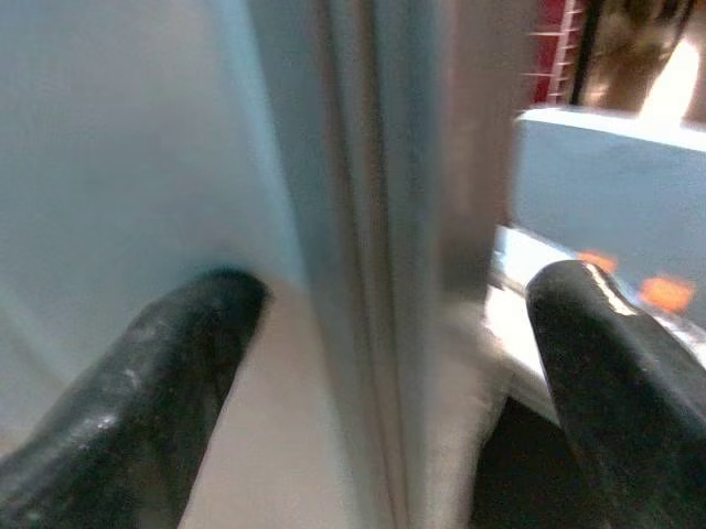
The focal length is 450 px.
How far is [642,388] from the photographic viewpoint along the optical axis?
6.2 centimetres

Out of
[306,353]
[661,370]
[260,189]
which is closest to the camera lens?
[661,370]

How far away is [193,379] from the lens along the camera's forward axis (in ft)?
0.227

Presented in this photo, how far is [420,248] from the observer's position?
0.312 feet

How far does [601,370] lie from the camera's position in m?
0.070

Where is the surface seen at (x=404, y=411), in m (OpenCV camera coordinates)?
(0.016, 0.044, 0.129)

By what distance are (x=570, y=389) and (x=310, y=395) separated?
0.066 m

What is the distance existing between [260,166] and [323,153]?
0.45 inches

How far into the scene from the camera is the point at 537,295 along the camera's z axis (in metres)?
0.091

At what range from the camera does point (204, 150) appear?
3.12 inches

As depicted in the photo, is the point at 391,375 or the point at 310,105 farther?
the point at 391,375

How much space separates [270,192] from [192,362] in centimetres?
3.2

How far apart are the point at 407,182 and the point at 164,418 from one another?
5.8 centimetres

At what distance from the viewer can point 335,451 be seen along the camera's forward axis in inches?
5.27

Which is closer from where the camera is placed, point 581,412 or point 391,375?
point 581,412

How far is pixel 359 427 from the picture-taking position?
4.98 inches

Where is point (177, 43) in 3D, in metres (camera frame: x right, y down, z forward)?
(-0.027, -0.034, 0.070)

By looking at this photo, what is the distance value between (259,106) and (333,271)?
36 mm

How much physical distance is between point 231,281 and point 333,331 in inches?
1.10

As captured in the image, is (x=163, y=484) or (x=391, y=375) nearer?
(x=163, y=484)

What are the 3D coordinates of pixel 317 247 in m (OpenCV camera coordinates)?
(-0.007, -0.003, 0.089)

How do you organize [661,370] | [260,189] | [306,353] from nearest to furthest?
[661,370]
[260,189]
[306,353]

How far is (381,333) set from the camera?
10.6cm
